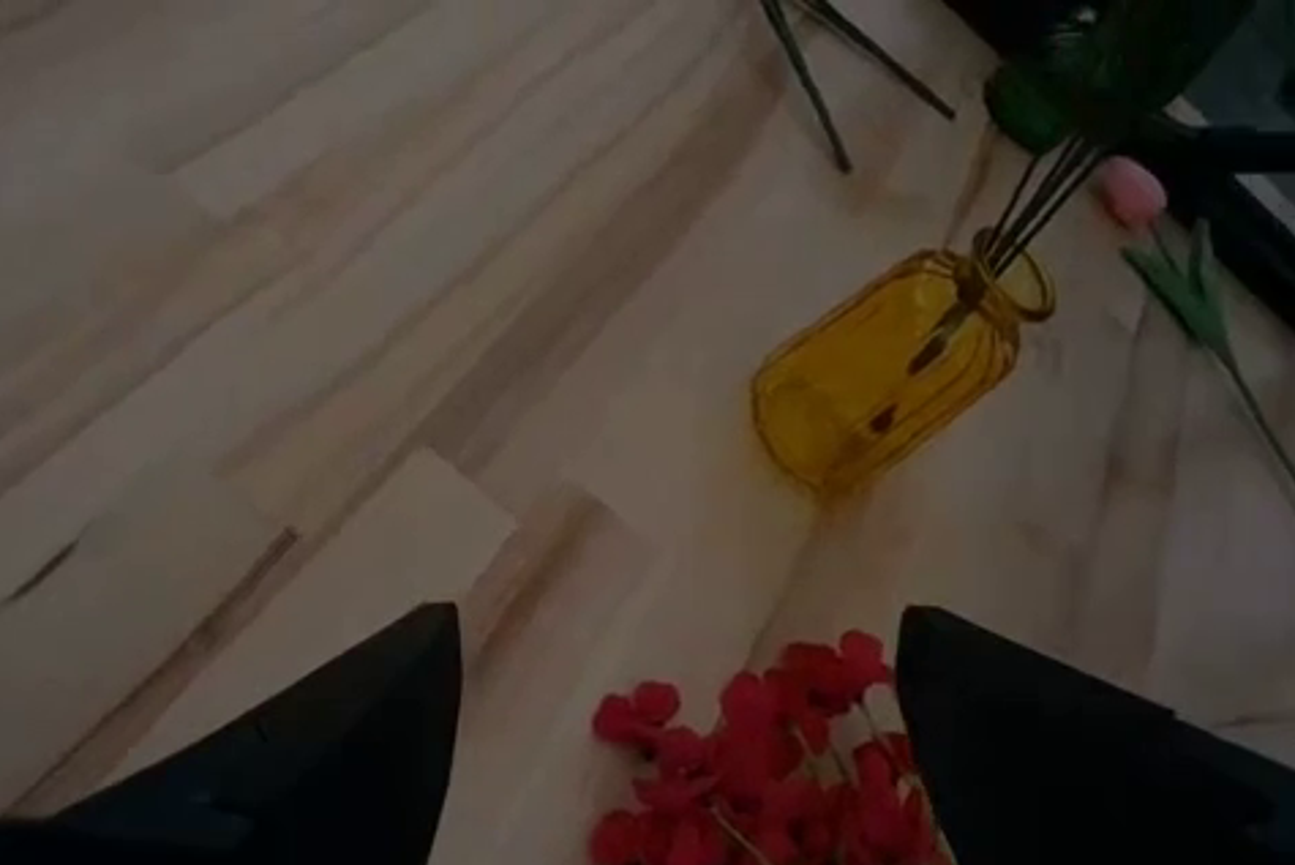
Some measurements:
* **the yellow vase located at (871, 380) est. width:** 55 mm.
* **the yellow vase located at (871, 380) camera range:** 319 mm.
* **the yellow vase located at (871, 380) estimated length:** 114 mm.
